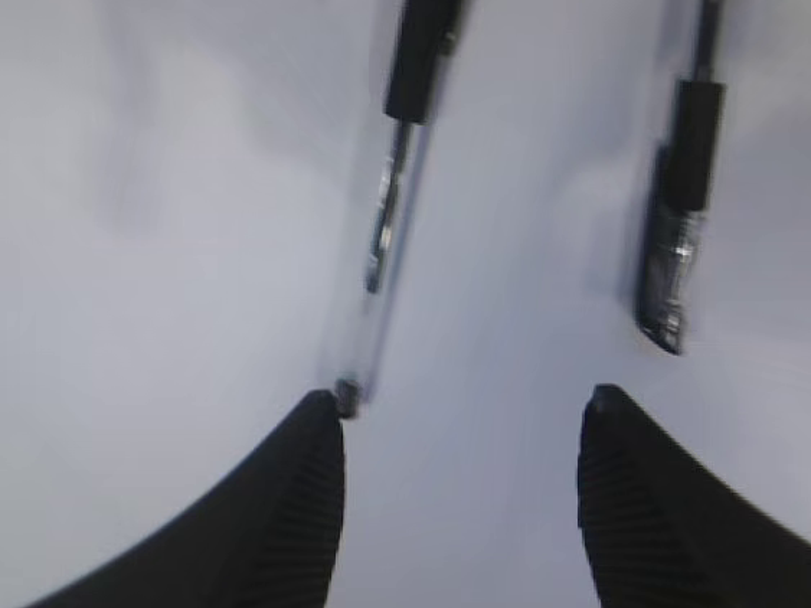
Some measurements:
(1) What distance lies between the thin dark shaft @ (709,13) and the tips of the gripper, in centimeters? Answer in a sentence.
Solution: The straight-line distance between the gripper tips and the thin dark shaft @ (709,13) is 10.6 cm.
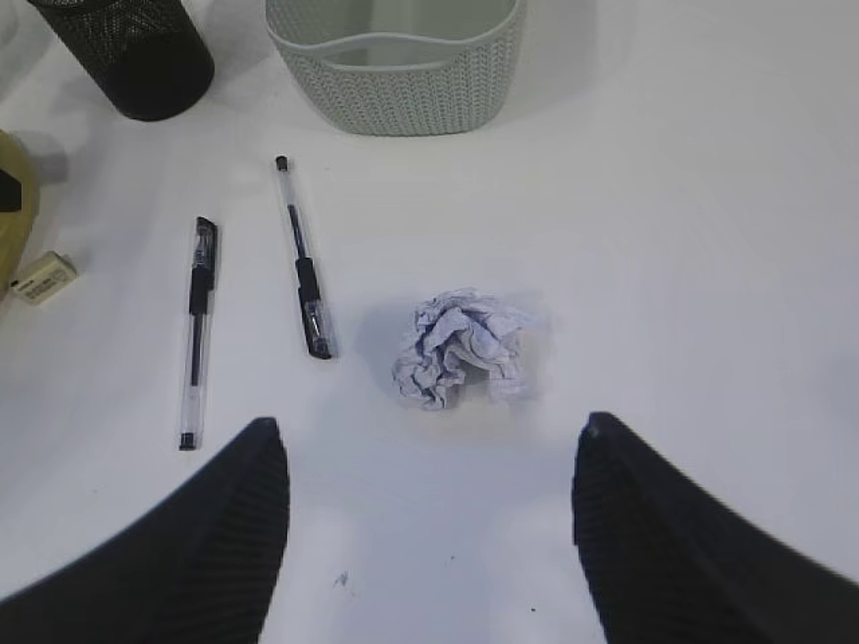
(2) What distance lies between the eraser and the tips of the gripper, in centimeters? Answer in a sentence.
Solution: The straight-line distance between the gripper tips and the eraser is 37.8 cm.
